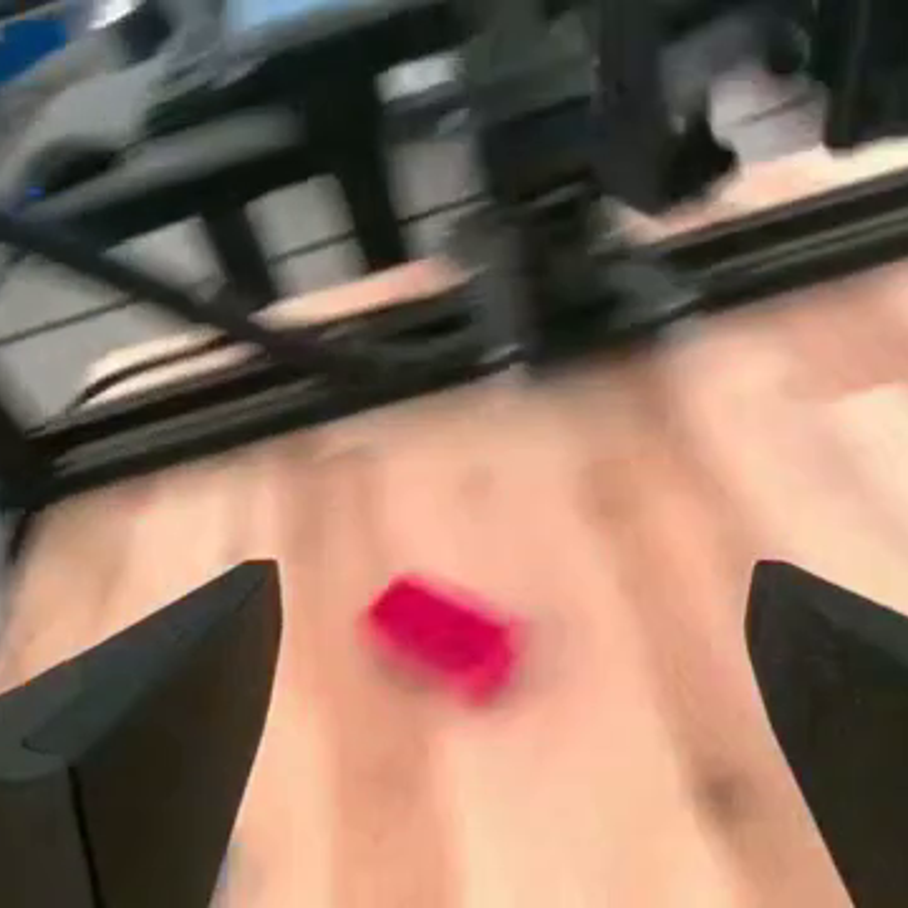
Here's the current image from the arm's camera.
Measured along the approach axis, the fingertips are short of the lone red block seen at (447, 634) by 0.200 metres.
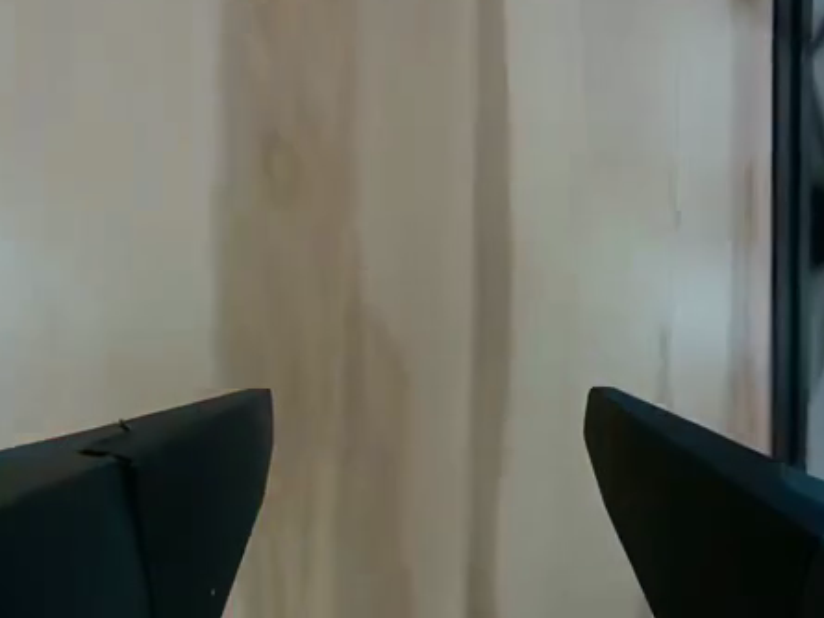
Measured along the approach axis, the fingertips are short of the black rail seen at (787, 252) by 0.157 metres.
